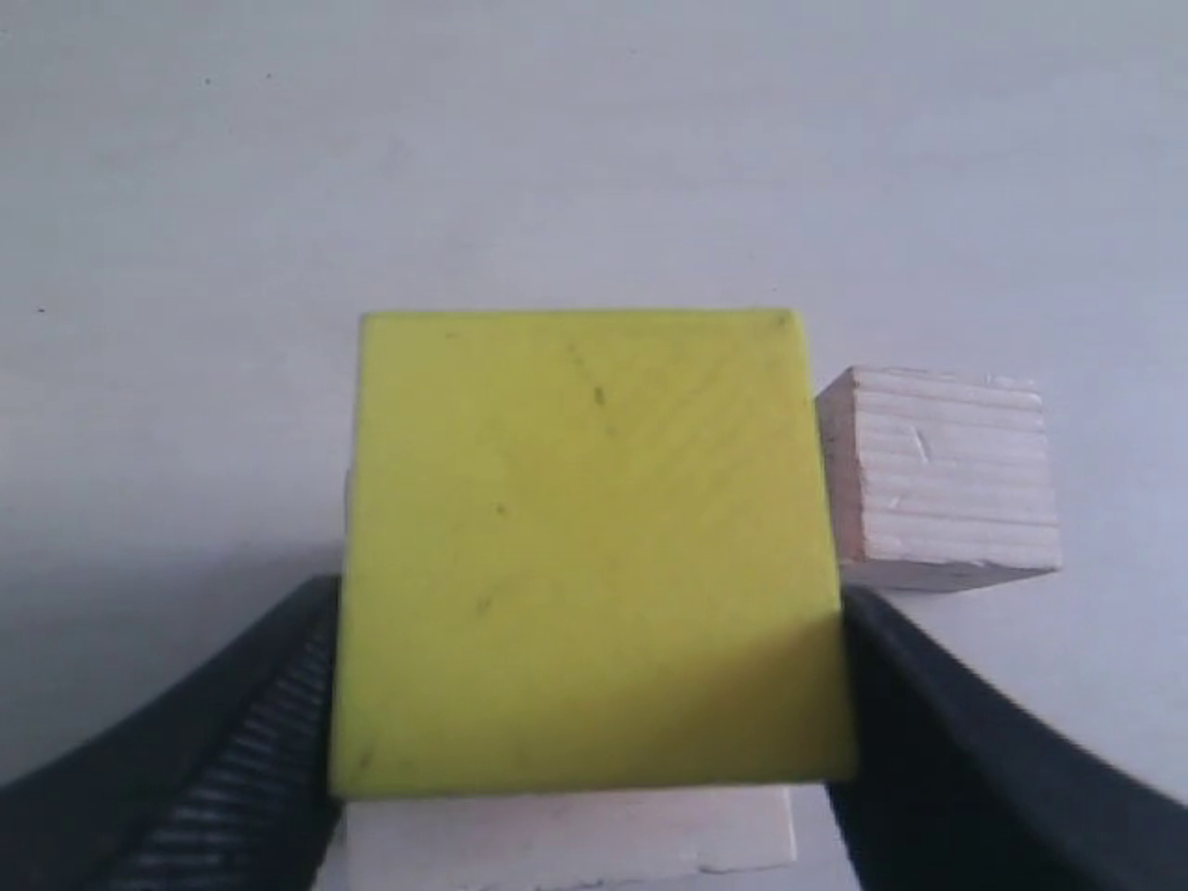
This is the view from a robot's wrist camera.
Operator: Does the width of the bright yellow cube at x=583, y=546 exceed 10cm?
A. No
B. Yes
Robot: A
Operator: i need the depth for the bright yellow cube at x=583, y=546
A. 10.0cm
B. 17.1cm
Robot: A
